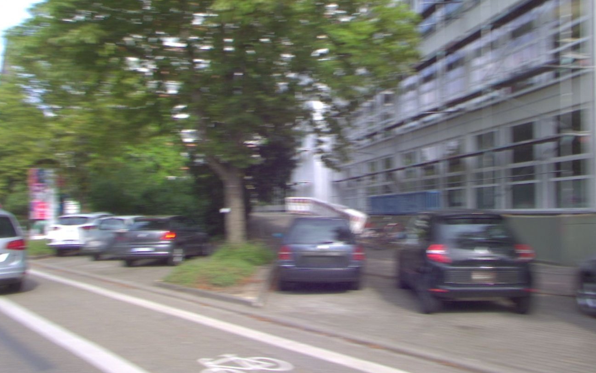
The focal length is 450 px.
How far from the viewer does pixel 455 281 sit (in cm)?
621

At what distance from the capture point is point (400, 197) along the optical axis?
1880cm

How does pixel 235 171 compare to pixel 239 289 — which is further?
pixel 235 171

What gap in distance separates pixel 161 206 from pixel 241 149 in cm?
1427

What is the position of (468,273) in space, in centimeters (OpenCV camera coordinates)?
(244, 119, 629)

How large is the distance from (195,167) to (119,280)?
8.95 m

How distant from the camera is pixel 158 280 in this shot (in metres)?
9.65

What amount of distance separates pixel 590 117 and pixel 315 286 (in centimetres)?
908

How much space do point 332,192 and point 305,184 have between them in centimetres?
291

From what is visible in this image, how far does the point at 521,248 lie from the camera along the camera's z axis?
646cm

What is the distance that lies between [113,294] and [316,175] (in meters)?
21.0

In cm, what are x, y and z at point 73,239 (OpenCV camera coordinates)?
(-848, 196, 1749)

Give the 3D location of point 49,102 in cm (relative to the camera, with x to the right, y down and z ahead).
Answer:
(-1178, -381, 2238)

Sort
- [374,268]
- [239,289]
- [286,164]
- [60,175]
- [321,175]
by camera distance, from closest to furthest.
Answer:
[239,289]
[374,268]
[286,164]
[60,175]
[321,175]

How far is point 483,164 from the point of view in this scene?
17041mm

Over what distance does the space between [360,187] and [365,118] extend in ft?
13.9

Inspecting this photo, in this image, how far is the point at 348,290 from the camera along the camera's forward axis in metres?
8.74

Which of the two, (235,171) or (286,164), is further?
(286,164)

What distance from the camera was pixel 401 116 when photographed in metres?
22.3

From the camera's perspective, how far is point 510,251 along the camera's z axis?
6242mm

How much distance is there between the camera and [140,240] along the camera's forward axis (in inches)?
514

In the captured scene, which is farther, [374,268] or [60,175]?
[60,175]

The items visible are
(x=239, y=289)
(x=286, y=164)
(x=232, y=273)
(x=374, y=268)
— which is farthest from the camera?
(x=286, y=164)
